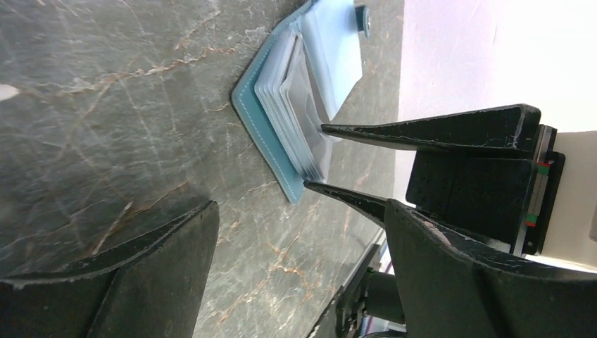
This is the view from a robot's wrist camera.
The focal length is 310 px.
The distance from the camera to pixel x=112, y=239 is 10.7 cm.
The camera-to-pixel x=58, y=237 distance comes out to 9.2 cm.
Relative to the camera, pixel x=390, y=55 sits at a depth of 50.8 cm.
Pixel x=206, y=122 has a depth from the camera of 14.4 cm.
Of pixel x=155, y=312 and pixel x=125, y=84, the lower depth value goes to pixel x=155, y=312.
